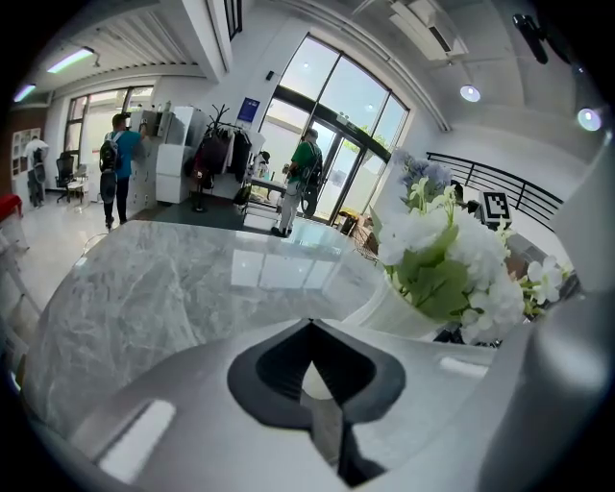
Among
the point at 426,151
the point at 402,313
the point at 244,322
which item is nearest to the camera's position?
the point at 402,313

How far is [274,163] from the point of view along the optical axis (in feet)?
9.646

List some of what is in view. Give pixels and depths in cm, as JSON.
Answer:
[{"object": "white vase", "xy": [390, 306], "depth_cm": 10.8}]

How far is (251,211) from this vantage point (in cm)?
265.5

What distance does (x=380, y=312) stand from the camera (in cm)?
11.6

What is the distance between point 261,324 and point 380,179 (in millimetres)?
4687

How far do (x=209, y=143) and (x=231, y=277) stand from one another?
2.292 metres

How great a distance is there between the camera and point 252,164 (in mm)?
2372

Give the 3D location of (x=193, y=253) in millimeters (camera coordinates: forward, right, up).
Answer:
(360, -339, -13)

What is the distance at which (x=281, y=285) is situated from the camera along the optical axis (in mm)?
400

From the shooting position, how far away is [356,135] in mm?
2982

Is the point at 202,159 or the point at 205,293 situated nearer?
the point at 205,293

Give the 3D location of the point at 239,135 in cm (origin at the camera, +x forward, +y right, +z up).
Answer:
(200.9, -121.1, 195.7)

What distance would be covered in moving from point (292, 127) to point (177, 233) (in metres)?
3.414

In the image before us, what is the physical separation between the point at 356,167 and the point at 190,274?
412.2 cm

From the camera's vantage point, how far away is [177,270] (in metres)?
0.287

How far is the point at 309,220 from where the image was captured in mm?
3880

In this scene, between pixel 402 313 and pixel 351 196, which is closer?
pixel 402 313
